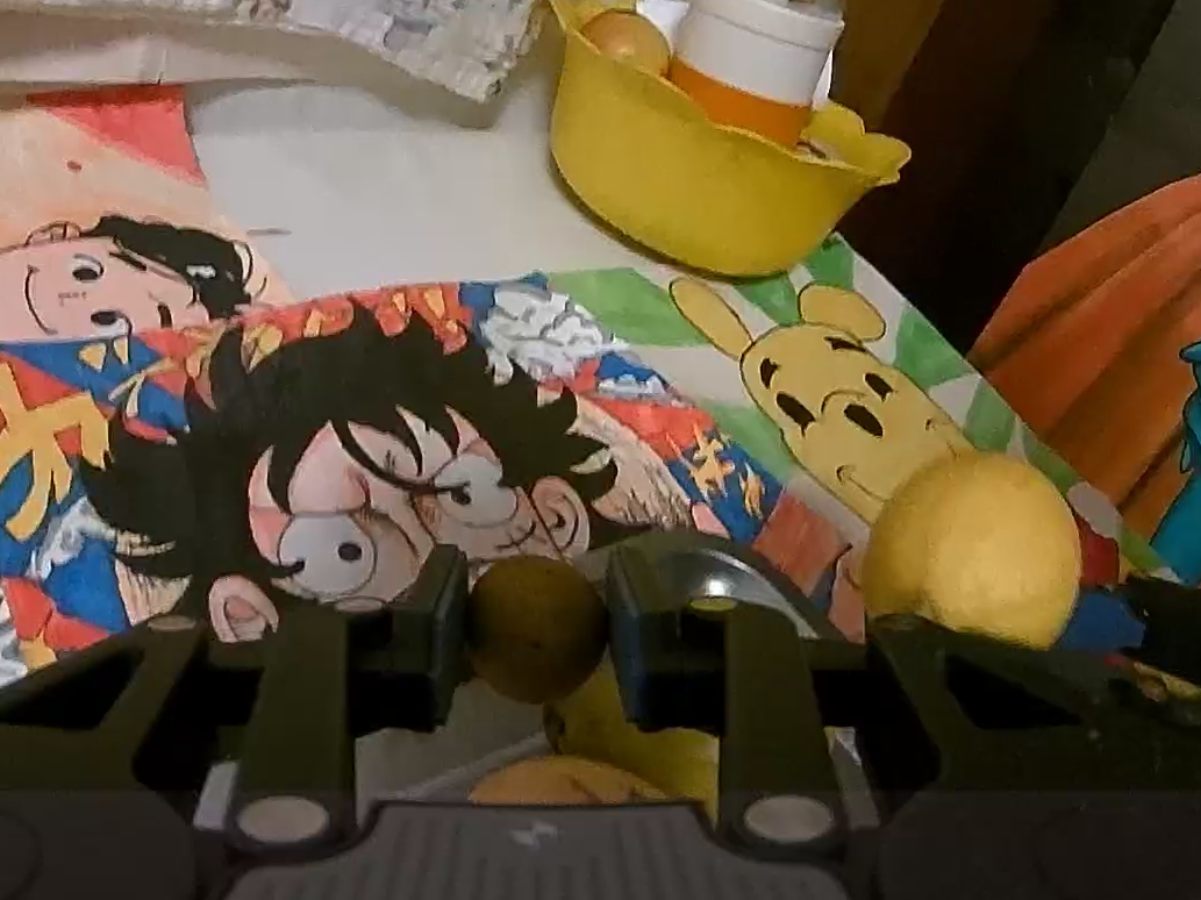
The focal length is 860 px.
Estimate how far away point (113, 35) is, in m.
0.325
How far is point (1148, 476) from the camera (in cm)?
58.7
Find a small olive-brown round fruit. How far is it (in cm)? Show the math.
Location: (537, 616)
Opposite edges: (537, 557), (537, 704)
Apparent span = 704 − 557 = 147 px
True span ≈ 2.5 cm
Distance = focal length × true span ÷ apparent span = 860 × 2.5 ÷ 147 = 14.6 cm
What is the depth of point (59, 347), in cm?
25.4
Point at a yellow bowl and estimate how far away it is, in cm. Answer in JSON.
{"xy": [712, 195], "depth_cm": 41.1}
